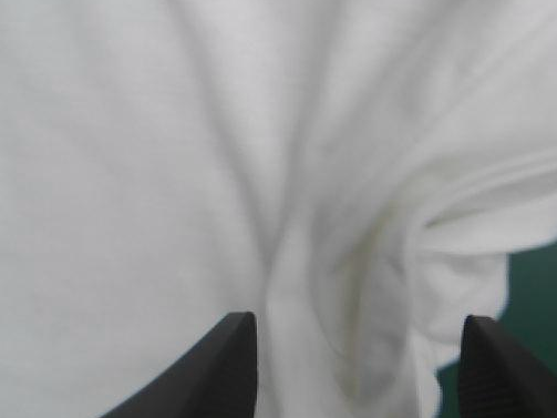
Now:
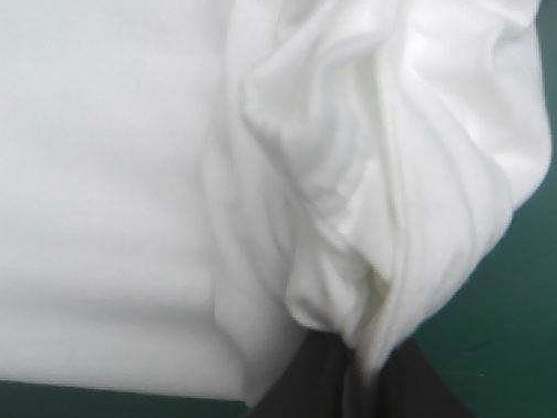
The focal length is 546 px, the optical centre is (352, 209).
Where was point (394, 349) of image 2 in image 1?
on the gripper
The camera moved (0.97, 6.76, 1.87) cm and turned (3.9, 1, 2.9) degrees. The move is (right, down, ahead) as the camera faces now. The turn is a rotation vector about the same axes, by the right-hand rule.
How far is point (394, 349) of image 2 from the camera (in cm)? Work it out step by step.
Same point in image 1: it moves with the camera, so can't triangulate
Depth ~ 10.1 cm
